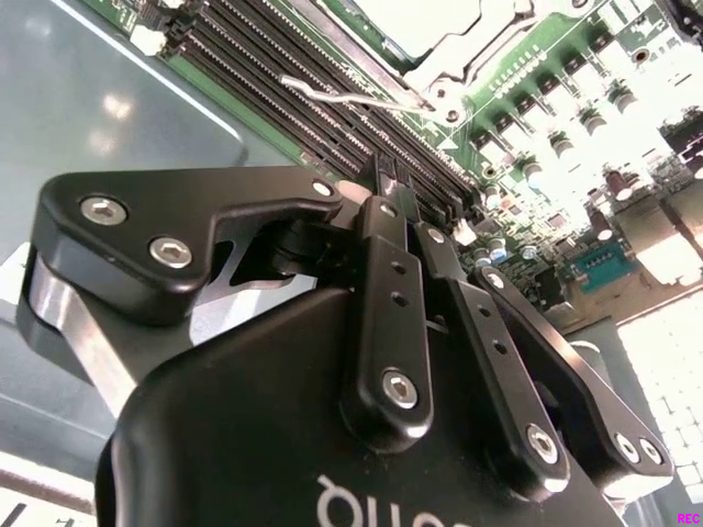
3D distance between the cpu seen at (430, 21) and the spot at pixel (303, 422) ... 14.1 cm
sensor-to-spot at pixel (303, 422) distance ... 6.5 cm
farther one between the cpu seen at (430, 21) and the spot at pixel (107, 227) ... the cpu seen at (430, 21)
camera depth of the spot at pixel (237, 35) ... 16.5 cm
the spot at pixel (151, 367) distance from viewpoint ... 6.9 cm
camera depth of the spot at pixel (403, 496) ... 6.2 cm
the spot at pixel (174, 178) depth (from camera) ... 9.1 cm
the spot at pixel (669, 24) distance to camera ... 14.9 cm
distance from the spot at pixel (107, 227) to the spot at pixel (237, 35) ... 12.3 cm
